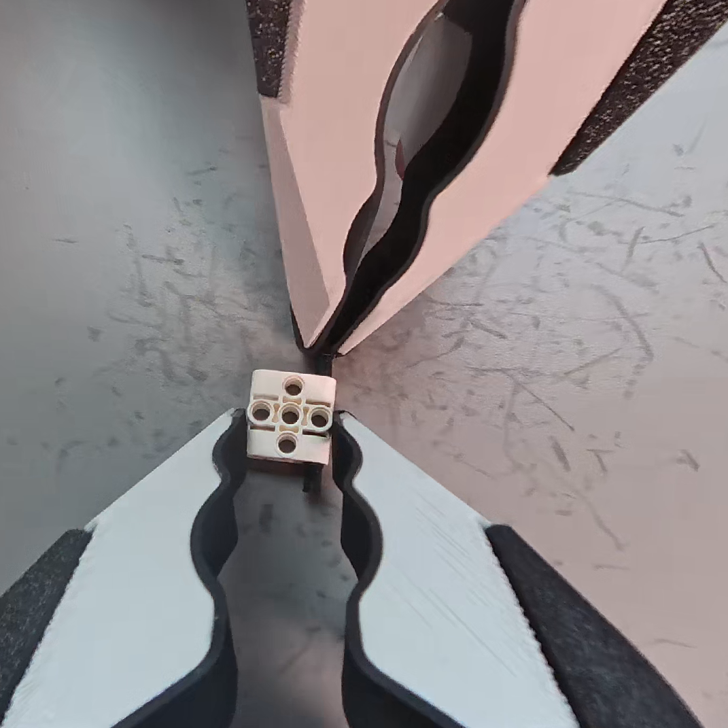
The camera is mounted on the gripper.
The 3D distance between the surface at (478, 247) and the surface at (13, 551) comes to 16.0 cm.
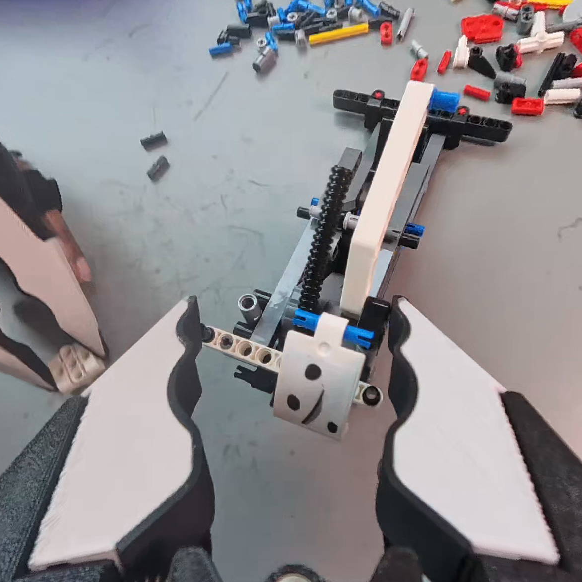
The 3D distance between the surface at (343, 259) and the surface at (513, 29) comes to 22.0 cm.
